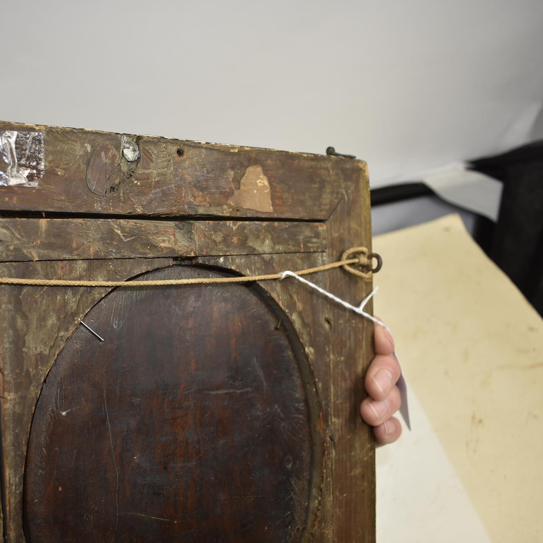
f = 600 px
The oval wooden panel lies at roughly 39 cm from the camera.
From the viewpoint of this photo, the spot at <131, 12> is 55 cm away.
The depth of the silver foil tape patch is 33 cm.
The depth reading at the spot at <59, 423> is 35 cm.
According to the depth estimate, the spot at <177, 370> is 39 cm from the camera.
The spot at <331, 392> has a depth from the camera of 44 cm.
